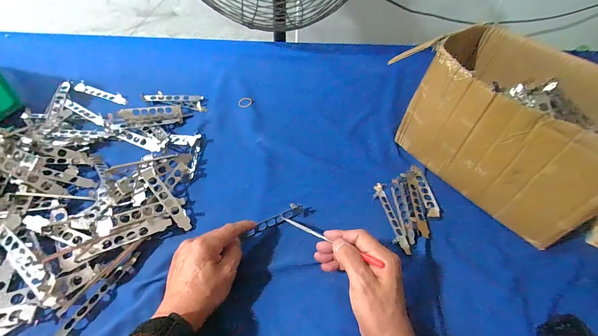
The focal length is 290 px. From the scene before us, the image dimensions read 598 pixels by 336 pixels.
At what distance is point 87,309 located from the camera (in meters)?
0.349

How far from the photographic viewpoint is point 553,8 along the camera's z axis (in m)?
1.176

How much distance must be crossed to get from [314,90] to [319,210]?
0.344 metres

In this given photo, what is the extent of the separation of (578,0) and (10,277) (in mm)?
1781

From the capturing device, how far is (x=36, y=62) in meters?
0.695

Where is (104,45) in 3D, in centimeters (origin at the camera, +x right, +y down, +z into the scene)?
(-52.8, -33.3, 78.9)

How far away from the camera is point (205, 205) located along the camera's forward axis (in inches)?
18.23

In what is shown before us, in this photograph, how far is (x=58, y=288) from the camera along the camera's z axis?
35.3 centimetres

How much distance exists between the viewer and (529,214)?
16.60 inches

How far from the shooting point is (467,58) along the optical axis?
0.562m

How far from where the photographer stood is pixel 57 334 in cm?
33.0

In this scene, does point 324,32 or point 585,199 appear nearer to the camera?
point 585,199

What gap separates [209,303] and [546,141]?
1.457 ft

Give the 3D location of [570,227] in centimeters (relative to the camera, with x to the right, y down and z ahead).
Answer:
(37.1, 8.2, 39.7)

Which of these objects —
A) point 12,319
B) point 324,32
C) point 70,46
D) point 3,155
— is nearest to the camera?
point 12,319

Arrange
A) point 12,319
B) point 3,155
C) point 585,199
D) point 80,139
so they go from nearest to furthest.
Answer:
point 12,319 < point 585,199 < point 3,155 < point 80,139

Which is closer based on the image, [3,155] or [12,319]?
[12,319]

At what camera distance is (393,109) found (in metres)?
0.621

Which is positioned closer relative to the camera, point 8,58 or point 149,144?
point 149,144

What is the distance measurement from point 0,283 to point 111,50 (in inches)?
24.56

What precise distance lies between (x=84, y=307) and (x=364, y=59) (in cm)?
77.4

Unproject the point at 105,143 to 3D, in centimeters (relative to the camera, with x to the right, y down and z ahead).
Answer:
(-35.7, -4.5, 53.5)

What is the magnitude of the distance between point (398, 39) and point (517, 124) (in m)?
0.765
